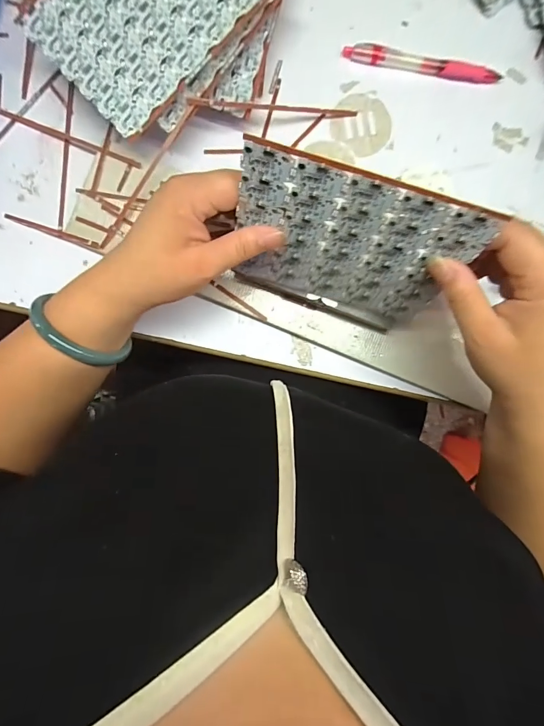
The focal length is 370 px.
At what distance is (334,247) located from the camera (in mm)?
246

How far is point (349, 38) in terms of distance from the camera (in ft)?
1.07

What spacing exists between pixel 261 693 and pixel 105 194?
0.34 m

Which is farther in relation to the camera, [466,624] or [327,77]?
[327,77]

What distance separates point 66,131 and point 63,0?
84mm

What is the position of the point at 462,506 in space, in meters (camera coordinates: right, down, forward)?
(0.114, 0.085, 0.221)

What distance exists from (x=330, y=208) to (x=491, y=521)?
0.681ft

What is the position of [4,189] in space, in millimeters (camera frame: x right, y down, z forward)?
(-229, -148, 317)

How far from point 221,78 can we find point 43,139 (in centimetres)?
16.0

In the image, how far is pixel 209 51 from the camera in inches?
10.85

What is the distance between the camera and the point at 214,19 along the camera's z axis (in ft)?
0.89

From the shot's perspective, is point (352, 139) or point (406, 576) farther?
point (352, 139)

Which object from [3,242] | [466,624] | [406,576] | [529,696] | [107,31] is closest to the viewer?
[529,696]

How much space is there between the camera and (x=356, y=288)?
278mm

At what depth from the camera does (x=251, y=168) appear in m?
0.21

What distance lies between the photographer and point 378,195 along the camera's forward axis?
0.20 metres

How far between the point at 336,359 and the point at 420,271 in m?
0.11

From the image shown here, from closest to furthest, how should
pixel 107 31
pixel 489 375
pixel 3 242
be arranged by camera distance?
pixel 489 375 → pixel 107 31 → pixel 3 242

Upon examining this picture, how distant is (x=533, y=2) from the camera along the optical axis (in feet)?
1.09

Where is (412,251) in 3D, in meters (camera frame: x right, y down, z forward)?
(0.089, -0.071, 0.235)

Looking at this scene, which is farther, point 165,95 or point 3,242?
point 3,242

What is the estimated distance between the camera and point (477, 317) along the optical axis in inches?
8.91

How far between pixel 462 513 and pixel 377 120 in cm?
32.7
